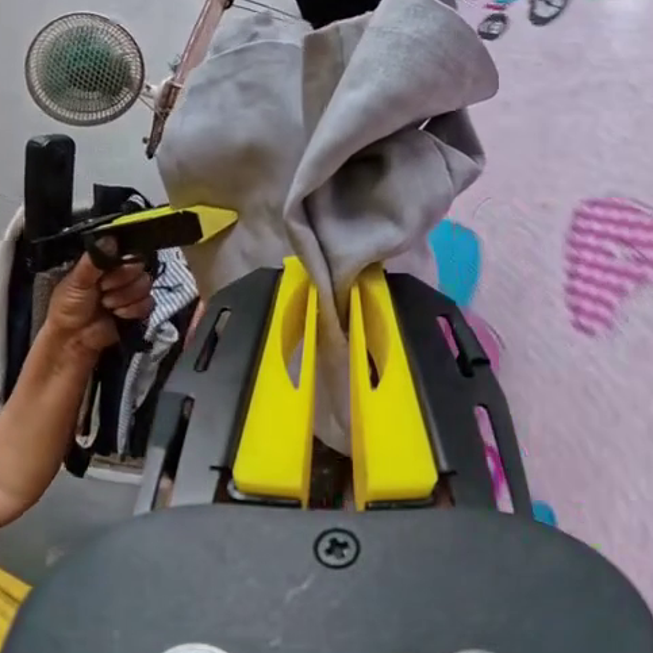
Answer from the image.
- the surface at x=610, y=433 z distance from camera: 15.0 cm
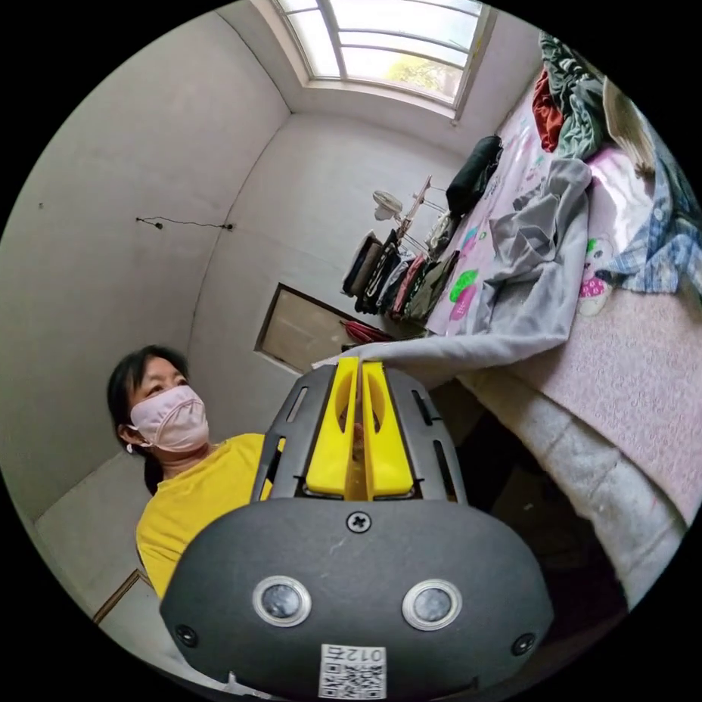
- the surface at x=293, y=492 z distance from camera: 5.4 cm
